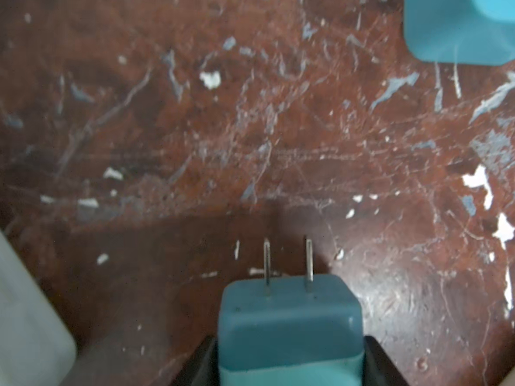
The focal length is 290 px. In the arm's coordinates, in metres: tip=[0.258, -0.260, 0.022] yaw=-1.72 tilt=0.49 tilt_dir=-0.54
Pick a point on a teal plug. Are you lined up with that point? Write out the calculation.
Teal plug: pixel (289, 334)
Spot straight below the gripper: (290, 352)
Offset right in the picture ≈ -0.003 m
Offset up in the picture ≈ 0.015 m
Picture right, in the arm's axes = (cos(yaw), sin(yaw)) = (cos(-1.72), sin(-1.72)) = (-0.149, -0.989)
Picture up, in the arm's axes = (-sin(yaw), cos(yaw)) = (0.989, -0.149)
Move = offset right · picture right + offset up · picture up = -0.003 · (-0.149, -0.989) + 0.015 · (0.989, -0.149) = (0.015, 0.001) m
Target = tip + move = (0.258, -0.260) + (0.015, 0.001) = (0.273, -0.259) m
Distance to move = √(0.015² + 0.001²) = 0.015 m
Lined up (within 0.02 m)? 0.015 < 0.02, so yes
